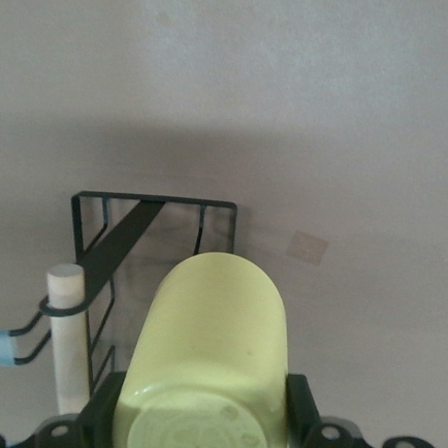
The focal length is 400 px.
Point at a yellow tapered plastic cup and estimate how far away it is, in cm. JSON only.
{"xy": [199, 415], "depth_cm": 12.1}
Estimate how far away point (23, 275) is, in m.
0.352
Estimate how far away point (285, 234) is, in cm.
32.9
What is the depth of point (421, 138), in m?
0.297
